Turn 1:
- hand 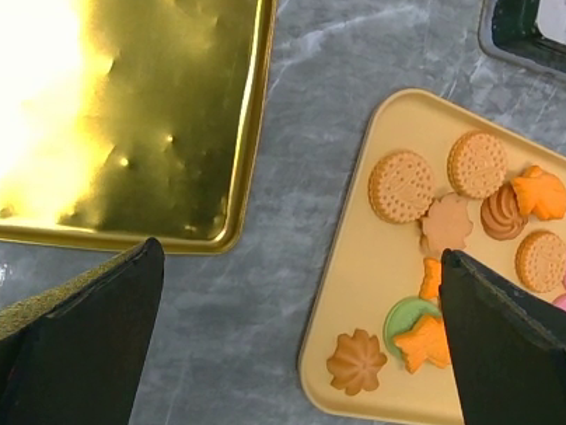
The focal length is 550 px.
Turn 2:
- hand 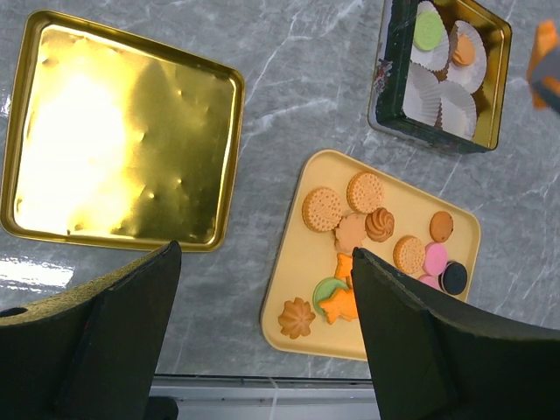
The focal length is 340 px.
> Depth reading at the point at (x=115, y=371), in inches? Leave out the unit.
3.6
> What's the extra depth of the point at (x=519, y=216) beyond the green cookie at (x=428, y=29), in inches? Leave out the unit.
5.3
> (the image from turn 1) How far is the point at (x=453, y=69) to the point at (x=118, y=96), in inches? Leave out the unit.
9.0
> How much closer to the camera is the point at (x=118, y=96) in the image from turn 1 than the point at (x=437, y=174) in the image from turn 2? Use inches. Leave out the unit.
6.4
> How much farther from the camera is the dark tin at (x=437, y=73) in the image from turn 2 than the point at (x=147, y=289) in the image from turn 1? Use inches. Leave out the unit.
11.1
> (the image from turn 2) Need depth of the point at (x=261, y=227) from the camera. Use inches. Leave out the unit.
13.9
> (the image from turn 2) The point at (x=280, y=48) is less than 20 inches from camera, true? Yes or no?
yes
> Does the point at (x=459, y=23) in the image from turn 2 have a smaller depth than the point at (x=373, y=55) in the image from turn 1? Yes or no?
no
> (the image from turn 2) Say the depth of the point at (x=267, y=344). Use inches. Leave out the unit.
14.3
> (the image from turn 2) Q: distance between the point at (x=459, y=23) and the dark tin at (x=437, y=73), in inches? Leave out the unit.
3.2
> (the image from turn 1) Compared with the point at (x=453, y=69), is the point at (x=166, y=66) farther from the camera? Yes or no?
no
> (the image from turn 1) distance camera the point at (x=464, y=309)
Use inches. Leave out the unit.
4.8
